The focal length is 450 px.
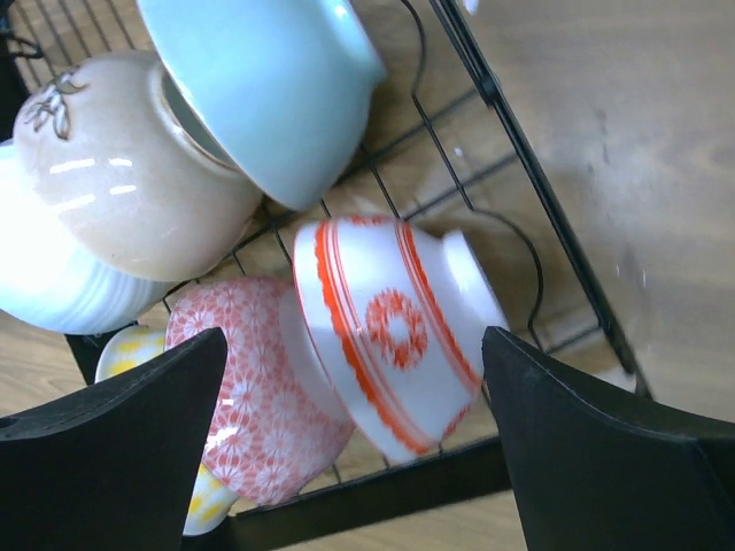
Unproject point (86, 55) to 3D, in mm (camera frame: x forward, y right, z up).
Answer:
(329, -210, 164)

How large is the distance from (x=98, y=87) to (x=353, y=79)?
10.6 cm

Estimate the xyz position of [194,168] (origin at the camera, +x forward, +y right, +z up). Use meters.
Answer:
(0.194, -0.076, 0.047)

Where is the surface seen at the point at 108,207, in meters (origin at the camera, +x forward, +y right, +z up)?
(0.188, -0.110, 0.030)

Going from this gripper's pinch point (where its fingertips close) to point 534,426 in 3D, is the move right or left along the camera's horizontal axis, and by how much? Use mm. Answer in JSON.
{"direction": "right", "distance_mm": 43}

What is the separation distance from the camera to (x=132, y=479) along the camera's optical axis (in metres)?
0.092

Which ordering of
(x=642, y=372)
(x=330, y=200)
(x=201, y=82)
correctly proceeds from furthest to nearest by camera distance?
(x=330, y=200), (x=642, y=372), (x=201, y=82)

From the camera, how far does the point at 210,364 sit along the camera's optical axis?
13.7 centimetres

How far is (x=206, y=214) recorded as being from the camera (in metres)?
0.206

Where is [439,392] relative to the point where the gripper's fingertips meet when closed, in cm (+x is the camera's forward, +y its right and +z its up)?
(1.1, 3.0, -2.1)

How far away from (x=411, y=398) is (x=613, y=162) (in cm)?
15.3

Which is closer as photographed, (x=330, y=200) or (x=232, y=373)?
(x=232, y=373)

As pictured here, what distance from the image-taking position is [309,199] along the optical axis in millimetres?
202

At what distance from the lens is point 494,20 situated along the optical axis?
0.736 ft

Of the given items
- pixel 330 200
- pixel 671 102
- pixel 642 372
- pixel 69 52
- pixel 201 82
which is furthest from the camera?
pixel 69 52

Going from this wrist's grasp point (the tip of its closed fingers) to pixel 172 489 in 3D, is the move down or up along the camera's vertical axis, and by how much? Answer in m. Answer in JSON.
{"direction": "down", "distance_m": 0.032}

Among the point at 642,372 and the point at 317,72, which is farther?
the point at 642,372

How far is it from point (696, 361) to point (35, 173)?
0.311 m

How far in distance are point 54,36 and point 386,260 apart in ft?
1.144

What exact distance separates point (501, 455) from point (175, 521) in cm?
15.9

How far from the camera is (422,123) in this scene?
235mm

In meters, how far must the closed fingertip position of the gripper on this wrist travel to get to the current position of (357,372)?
0.013

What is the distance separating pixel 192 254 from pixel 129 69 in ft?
0.275

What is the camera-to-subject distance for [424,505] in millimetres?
212

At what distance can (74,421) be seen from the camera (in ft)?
0.255

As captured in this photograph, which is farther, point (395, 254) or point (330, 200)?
point (330, 200)

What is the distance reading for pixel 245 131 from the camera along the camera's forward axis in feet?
0.528
